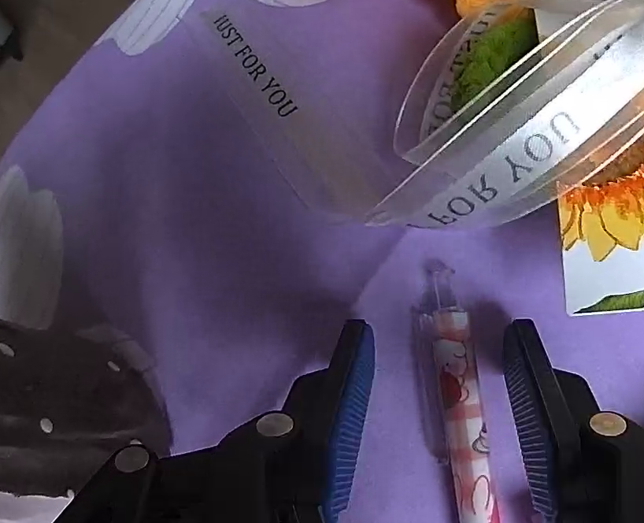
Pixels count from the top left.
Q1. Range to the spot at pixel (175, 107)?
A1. 0.175 m

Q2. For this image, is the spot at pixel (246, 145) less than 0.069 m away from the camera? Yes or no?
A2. No

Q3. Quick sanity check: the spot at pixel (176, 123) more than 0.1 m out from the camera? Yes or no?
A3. Yes

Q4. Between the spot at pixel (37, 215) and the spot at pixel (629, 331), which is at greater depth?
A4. The spot at pixel (37, 215)

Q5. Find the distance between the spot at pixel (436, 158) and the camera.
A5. 0.105 m

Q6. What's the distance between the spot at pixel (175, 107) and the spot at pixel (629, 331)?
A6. 0.172 m

